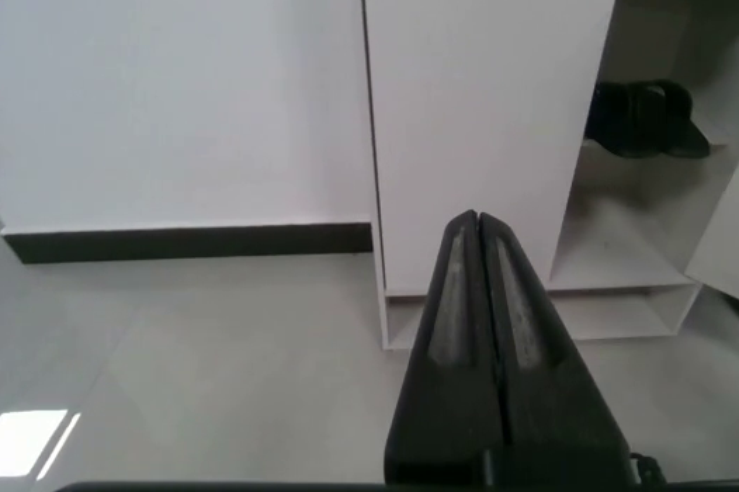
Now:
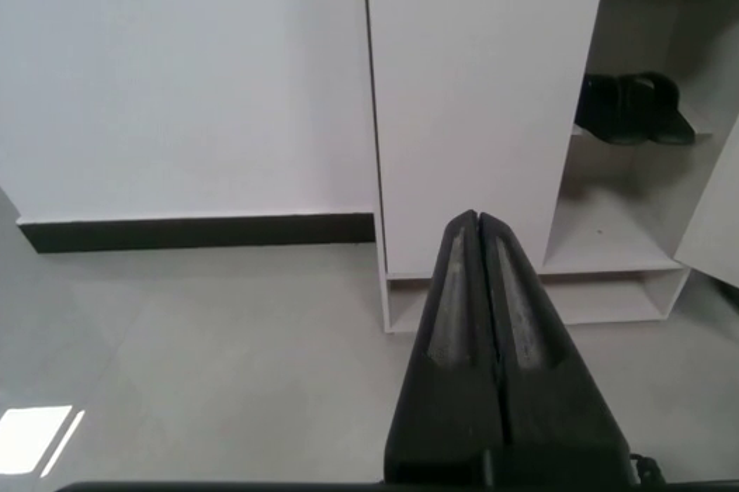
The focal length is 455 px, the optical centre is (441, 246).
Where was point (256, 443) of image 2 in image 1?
[247, 468]
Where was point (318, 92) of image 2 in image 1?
[314, 98]
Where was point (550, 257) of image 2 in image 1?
[555, 273]
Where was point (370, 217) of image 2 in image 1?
[367, 226]
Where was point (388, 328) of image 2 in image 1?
[386, 344]
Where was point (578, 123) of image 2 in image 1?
[588, 134]
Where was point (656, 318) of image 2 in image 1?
[665, 334]
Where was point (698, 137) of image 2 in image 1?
[713, 148]
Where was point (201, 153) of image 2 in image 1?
[193, 161]
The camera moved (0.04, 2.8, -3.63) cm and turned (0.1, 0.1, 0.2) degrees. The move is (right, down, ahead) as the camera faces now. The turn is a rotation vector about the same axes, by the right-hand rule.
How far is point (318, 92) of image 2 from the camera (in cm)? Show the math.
In image 1: (314, 98)
Lens distortion: small
Corrected for the turn = (314, 98) rotated by (-0.1, -0.1, -0.2) degrees = (313, 99)
Shift in y = 99 - 92 = 7 px, too small to triangulate
Depth ≈ 90.3 cm
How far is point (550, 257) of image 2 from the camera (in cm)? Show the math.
In image 1: (555, 273)
Lens distortion: small
Corrected for the turn = (555, 273) rotated by (-0.1, -0.1, -0.2) degrees = (554, 273)
Shift in y = 273 - 257 = 16 px
Pixels from centre = 273 - 246 = 27 px
Depth = (focal length * move down - pixels from centre * move ahead) / shift = (455 * 2.8 - 27 * (-3.63)) / 16 = (1274 - (-98.01)) / 16 = 1372.01 / 16 = 85.8 cm
